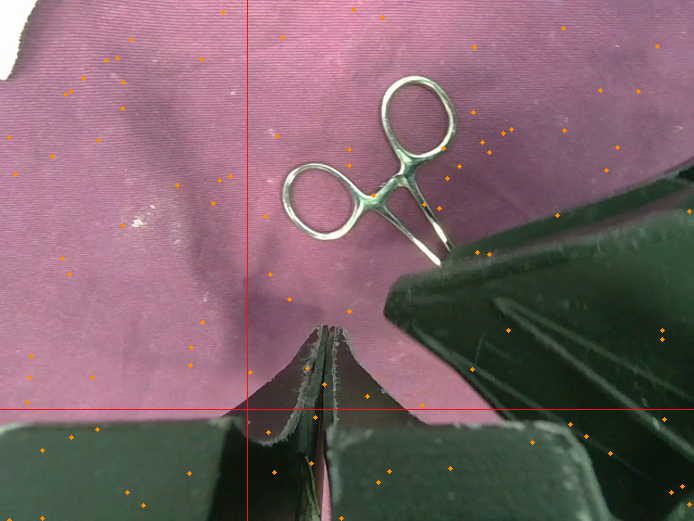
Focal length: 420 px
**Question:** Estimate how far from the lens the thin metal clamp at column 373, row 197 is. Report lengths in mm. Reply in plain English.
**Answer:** The range from the camera to the thin metal clamp at column 373, row 197 is 149mm.

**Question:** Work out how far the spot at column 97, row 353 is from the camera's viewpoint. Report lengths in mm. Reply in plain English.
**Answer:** Along the camera's viewing axis, the spot at column 97, row 353 is 153mm out.

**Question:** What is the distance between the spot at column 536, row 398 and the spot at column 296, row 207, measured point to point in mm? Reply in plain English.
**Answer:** As the crow flies, the spot at column 536, row 398 to the spot at column 296, row 207 is 94mm.

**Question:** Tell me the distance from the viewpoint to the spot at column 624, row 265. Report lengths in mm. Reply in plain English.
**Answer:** From the lens, the spot at column 624, row 265 is about 83mm away.

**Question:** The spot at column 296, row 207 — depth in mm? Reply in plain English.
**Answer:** Measured from the camera, the spot at column 296, row 207 is 146mm away.

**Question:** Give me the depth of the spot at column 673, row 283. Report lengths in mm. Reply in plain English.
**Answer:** Judging by eye, the spot at column 673, row 283 is 78mm from the camera.

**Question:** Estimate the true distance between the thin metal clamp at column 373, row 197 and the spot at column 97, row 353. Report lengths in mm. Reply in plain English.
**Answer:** Measured in 3D, the distance from the thin metal clamp at column 373, row 197 to the spot at column 97, row 353 is 116mm.

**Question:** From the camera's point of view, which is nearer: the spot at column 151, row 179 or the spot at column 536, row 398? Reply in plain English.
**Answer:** In the depth comparison of the spot at column 151, row 179 and the spot at column 536, row 398, the closer one is the spot at column 536, row 398.

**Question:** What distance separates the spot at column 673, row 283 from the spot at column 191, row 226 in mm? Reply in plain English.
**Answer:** The vector from the spot at column 673, row 283 to the spot at column 191, row 226 has a length of 132mm.

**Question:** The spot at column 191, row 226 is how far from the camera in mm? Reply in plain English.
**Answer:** Relative to the camera, the spot at column 191, row 226 sits at a depth of 142mm.

